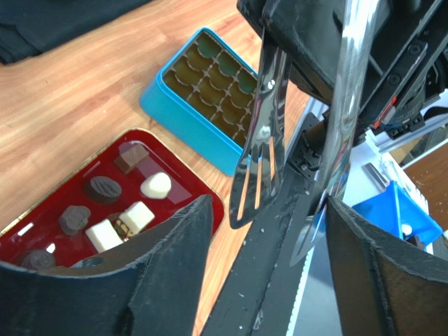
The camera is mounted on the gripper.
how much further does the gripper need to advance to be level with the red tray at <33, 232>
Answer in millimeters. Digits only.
51
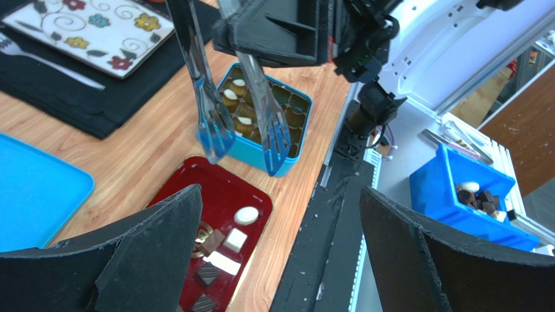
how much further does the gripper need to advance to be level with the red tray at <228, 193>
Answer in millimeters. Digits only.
171
